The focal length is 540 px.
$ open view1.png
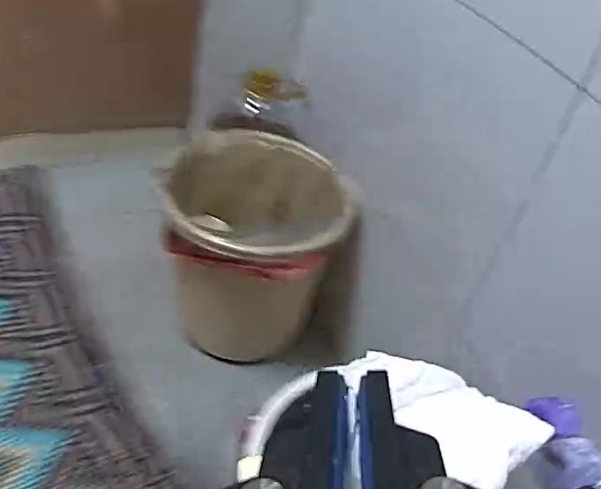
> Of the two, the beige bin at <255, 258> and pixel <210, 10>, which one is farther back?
pixel <210, 10>
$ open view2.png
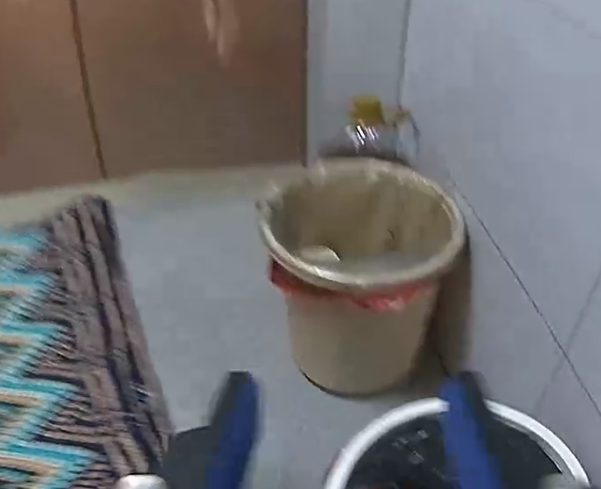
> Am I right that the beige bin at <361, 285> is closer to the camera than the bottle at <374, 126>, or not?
yes
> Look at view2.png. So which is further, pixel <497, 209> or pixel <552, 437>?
pixel <497, 209>
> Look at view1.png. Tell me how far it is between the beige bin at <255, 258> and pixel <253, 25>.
17.6 inches
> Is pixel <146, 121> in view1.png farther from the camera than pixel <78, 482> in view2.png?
yes
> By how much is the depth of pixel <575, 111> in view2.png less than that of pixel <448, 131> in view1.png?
4.9 inches
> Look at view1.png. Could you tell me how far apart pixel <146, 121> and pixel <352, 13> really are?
22.4 inches
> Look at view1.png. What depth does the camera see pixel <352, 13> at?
28.2 inches
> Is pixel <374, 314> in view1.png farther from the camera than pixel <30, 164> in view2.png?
no
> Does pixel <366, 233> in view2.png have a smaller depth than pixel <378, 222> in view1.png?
no
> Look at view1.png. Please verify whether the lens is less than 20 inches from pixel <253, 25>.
no
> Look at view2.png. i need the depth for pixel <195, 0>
36.4 inches
